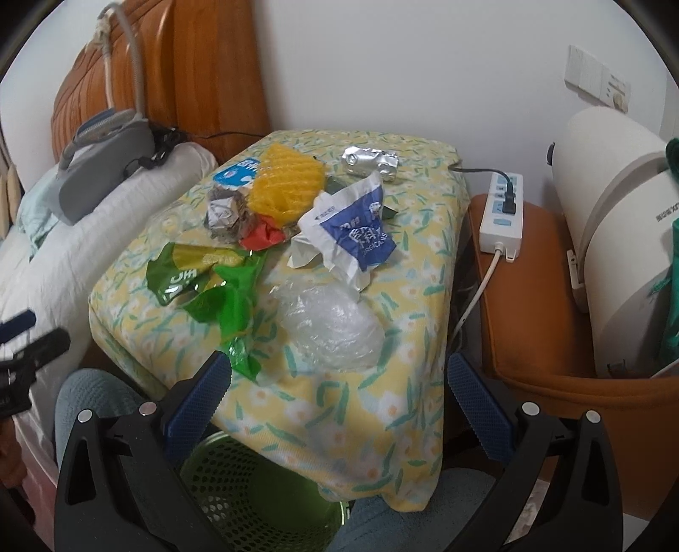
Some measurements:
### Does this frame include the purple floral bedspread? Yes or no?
No

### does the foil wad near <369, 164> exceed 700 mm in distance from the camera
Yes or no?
No

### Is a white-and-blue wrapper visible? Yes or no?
Yes

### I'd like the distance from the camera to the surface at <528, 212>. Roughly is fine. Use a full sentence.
Seen from the camera, the surface at <528, 212> lies at a depth of 348 mm.

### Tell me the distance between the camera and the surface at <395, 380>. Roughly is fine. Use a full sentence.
From the viewpoint of this photo, the surface at <395, 380> is 165 mm away.

